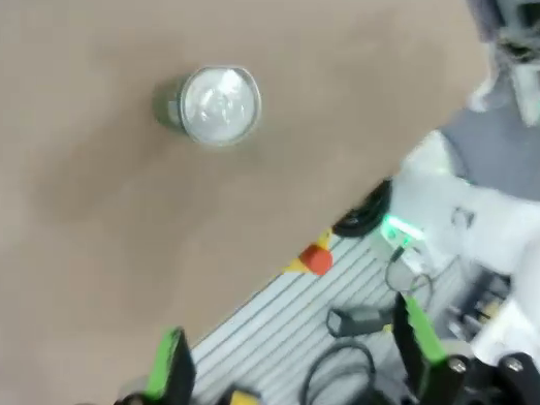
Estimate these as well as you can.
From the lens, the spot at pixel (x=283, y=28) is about 364 mm away.
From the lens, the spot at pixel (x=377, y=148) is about 453 mm away.
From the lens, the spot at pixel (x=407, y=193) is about 610 mm away.
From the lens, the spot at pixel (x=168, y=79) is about 328 mm away.
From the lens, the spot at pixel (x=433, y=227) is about 562 mm away.
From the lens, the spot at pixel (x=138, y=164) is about 336 mm away.
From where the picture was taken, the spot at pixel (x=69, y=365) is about 346 mm away.
